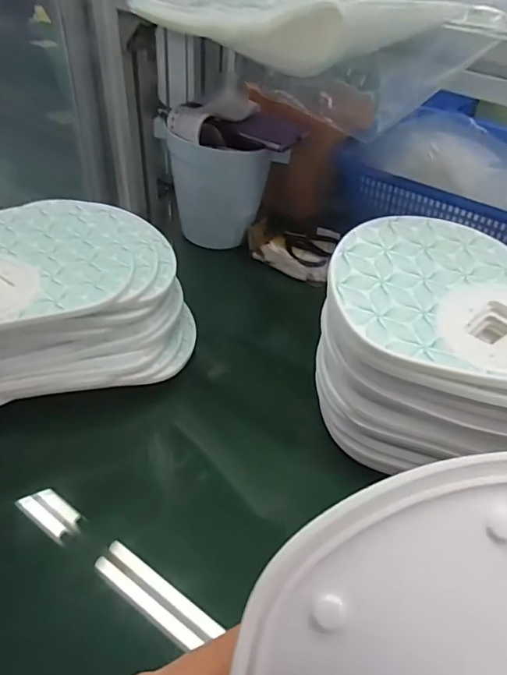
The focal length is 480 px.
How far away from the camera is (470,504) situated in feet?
0.40

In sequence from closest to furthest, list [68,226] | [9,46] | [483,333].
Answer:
[483,333] < [68,226] < [9,46]

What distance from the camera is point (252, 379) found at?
3.368 ft

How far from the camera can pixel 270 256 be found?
620 millimetres

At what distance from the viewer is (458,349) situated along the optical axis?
1.031 feet

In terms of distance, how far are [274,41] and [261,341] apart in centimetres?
47.9

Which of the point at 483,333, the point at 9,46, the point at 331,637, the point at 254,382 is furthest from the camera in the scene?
the point at 9,46

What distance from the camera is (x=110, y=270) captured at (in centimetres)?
42.2

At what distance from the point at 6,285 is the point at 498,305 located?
15.13 inches

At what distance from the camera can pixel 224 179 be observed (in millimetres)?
572

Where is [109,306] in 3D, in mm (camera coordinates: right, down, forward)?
(-118, -25, 393)

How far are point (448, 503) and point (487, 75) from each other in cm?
32.8

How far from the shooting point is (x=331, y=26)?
0.981 ft

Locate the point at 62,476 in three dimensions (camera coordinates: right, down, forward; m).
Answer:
(-0.214, 0.156, 0.538)

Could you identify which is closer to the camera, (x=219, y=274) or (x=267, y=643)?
(x=267, y=643)

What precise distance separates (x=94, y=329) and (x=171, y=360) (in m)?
0.08

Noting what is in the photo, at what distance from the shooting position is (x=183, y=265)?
2.393 feet

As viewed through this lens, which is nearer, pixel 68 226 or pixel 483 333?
pixel 483 333

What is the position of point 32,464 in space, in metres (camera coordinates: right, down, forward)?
(-0.237, 0.136, 0.514)

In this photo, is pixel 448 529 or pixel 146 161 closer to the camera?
pixel 448 529

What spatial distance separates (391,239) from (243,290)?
356 mm

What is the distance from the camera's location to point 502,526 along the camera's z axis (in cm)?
12.1

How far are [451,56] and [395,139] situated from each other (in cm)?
34.0
